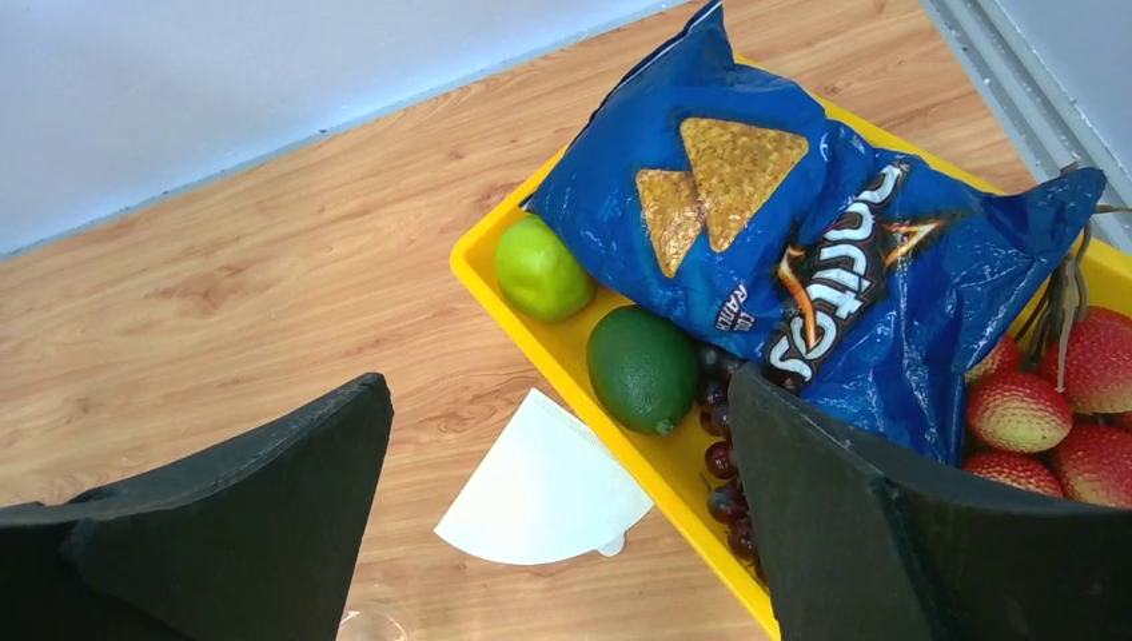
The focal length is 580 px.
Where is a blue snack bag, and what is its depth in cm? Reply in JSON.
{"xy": [822, 257], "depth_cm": 27.4}
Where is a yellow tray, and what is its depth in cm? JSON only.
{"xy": [670, 481], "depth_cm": 30.9}
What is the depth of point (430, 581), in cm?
37.6
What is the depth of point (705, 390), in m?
0.33
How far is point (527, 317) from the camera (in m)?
0.40
